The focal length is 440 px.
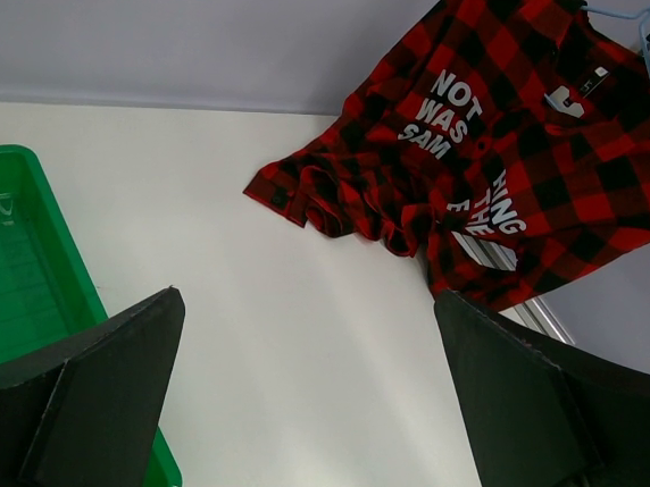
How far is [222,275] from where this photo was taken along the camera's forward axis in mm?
541

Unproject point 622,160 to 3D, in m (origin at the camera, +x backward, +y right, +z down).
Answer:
(-0.531, 0.355, -0.099)

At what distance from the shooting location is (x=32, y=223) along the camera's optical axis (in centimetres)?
45.1

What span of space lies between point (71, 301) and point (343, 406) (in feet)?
1.034

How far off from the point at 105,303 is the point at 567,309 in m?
0.748

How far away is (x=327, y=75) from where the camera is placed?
807 mm

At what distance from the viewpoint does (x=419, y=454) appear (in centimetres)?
53.3

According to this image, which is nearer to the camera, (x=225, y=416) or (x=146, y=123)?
(x=225, y=416)

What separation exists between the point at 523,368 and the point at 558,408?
0.013m

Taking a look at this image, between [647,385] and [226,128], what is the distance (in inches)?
27.24

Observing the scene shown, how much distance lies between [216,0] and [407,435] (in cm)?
60.9

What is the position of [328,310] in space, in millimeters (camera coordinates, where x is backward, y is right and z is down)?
(-591, 5, 89)

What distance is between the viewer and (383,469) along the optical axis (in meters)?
0.500

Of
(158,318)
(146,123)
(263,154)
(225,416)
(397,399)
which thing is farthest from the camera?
(263,154)

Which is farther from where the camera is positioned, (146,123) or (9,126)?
(146,123)

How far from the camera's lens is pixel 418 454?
1.747ft

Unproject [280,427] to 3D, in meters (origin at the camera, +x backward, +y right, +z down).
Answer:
(-0.468, -0.048, 0.196)

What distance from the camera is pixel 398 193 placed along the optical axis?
75.1 cm

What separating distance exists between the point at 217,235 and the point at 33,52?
0.311 meters

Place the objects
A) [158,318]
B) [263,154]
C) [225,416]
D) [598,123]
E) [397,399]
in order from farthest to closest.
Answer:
[263,154] → [397,399] → [598,123] → [225,416] → [158,318]

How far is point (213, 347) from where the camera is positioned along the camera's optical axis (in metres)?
0.482

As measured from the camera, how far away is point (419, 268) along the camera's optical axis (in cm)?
73.5

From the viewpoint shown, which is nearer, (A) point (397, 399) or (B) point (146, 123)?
(A) point (397, 399)
